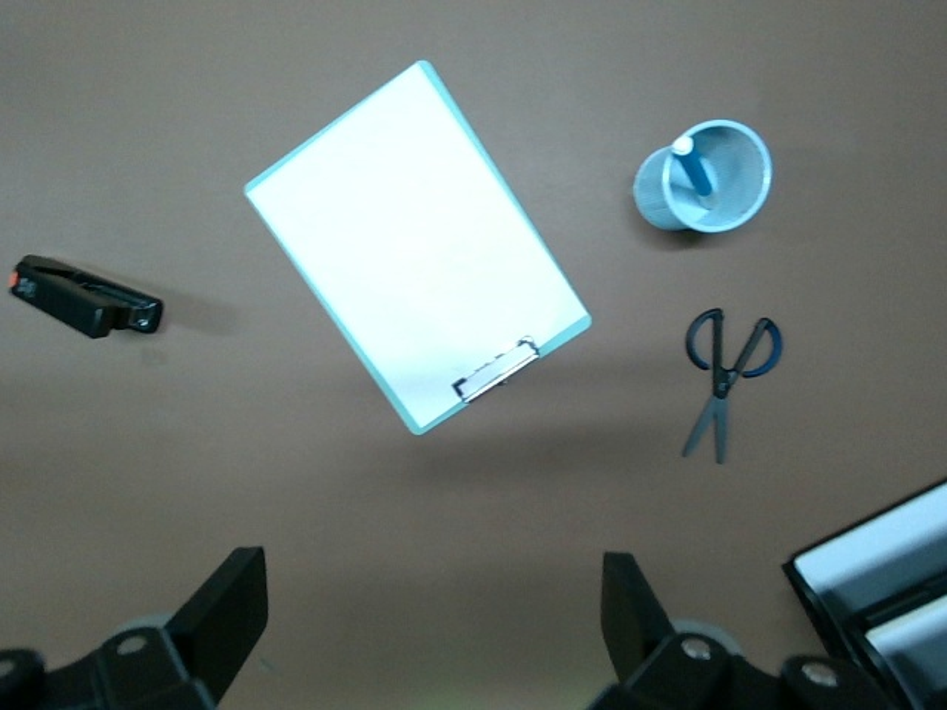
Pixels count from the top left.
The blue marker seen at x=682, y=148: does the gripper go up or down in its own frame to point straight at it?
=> Go up.
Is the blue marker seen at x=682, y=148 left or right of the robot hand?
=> Looks like right.
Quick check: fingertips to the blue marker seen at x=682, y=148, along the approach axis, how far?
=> Approx. 30.7 cm.
